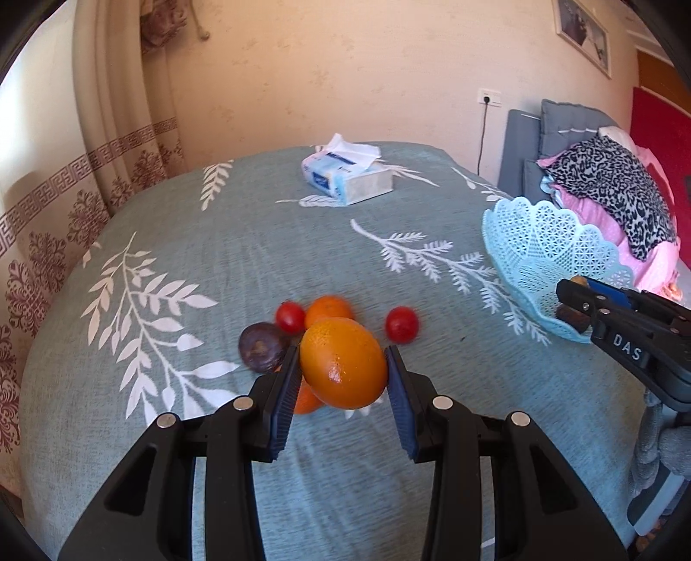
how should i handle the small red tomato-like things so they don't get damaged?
pick them up with a light, gentle squeeze so they don't bruise or burst.
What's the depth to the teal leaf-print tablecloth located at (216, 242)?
31.3 centimetres.
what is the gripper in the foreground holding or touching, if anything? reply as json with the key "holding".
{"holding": "round orange fruit"}
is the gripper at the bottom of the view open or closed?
partly open
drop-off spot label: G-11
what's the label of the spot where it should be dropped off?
G-11
